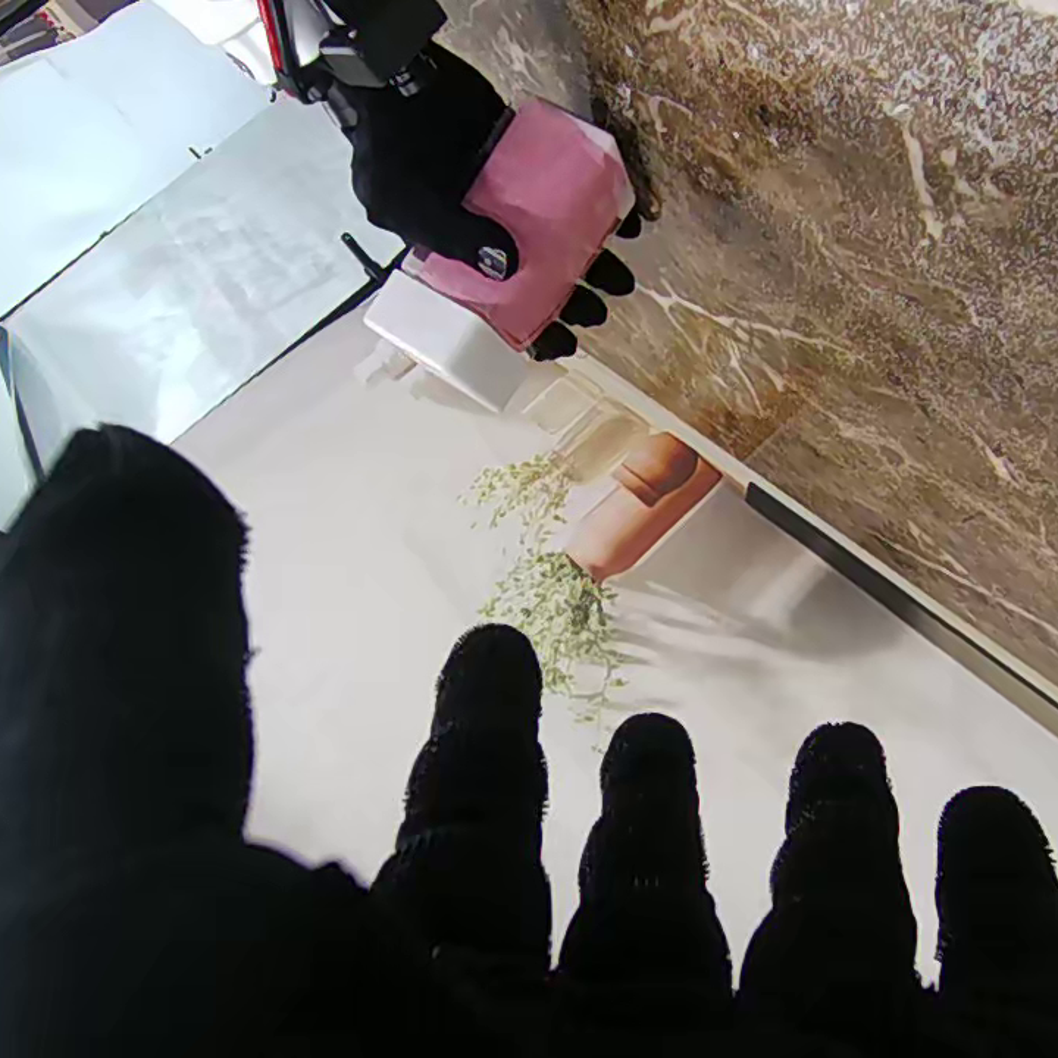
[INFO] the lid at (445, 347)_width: 34 millimetres
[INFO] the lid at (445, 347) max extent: 79 millimetres
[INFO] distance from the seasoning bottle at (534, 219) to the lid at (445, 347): 72 millimetres
